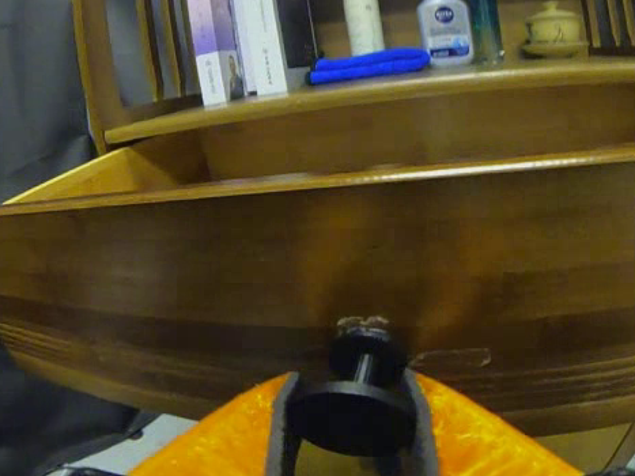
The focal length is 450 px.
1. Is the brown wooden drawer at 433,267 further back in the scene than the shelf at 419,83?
no
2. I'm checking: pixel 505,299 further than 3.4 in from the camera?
yes
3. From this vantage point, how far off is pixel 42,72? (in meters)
0.757
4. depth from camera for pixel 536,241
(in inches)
4.9
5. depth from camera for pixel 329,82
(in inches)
18.2
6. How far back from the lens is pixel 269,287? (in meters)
0.153
